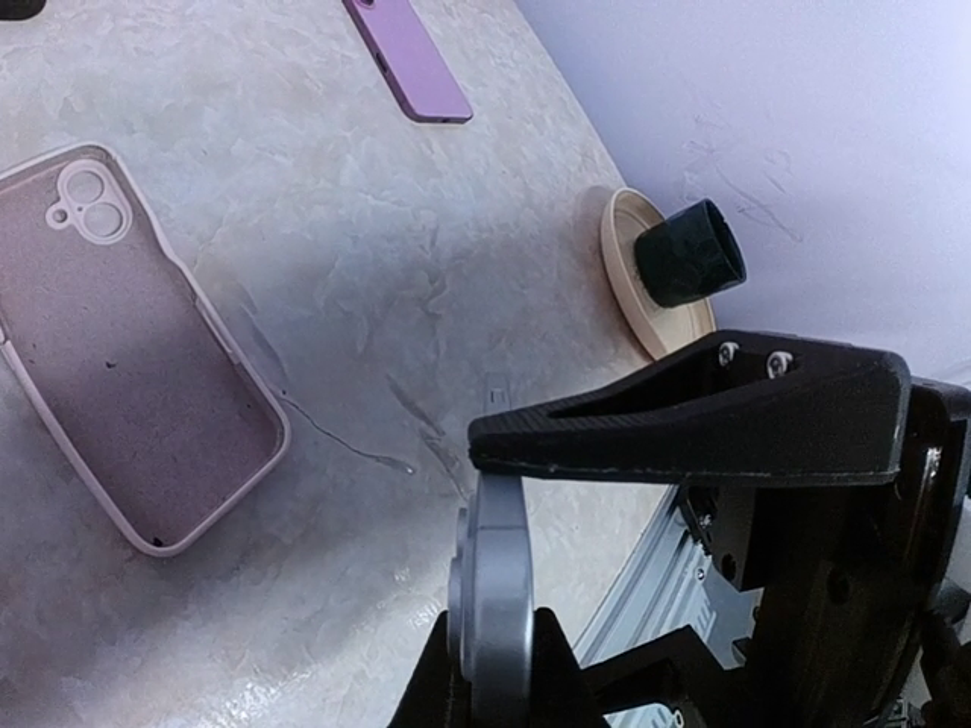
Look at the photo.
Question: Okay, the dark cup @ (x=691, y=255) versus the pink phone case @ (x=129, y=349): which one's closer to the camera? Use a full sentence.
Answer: Looking at the dark cup @ (x=691, y=255) and the pink phone case @ (x=129, y=349), the camera sits closer to the pink phone case.

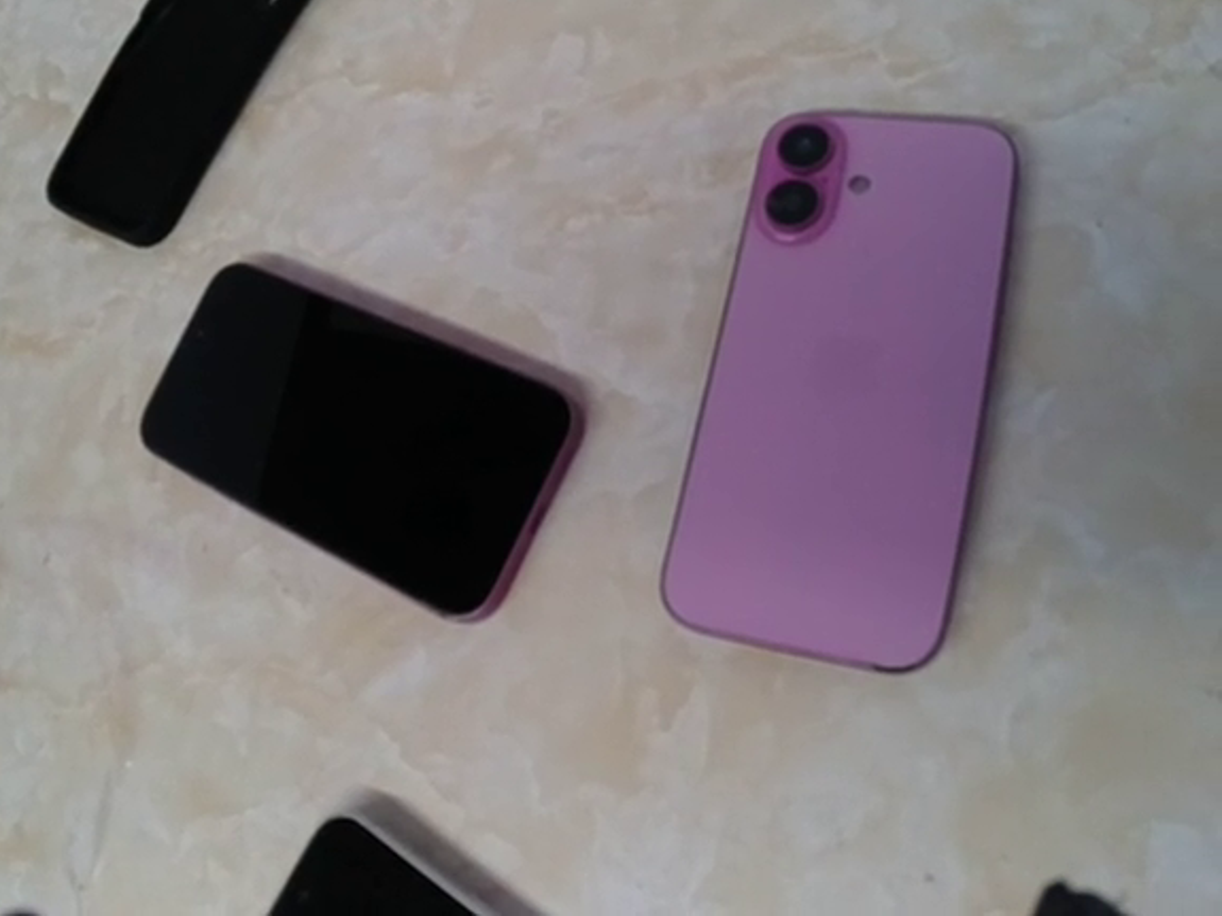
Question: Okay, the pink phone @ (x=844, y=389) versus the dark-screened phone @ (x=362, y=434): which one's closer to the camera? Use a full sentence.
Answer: Looking at the pink phone @ (x=844, y=389) and the dark-screened phone @ (x=362, y=434), the camera sits closer to the pink phone.

